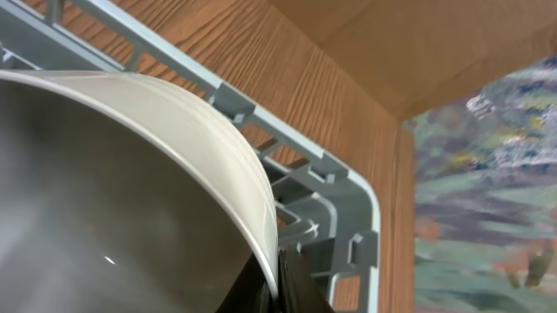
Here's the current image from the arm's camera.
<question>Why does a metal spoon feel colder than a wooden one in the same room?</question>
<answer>Metal conducts heat away from your hand faster than wood does.</answer>
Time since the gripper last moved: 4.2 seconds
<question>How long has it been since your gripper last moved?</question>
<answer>4.2 seconds</answer>
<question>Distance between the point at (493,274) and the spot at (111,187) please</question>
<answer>0.988m</answer>
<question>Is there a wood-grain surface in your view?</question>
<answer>Yes, there is.</answer>
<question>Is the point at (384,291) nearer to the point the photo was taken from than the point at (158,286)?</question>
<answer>no</answer>
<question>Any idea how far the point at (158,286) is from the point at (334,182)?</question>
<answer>0.165m</answer>
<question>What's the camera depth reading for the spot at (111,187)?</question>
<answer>0.134m</answer>
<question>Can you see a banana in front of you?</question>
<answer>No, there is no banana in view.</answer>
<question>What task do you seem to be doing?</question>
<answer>I seem to be handling a smooth, rounded dish at a grey plastic rack, either placing it or taking it out.</answer>
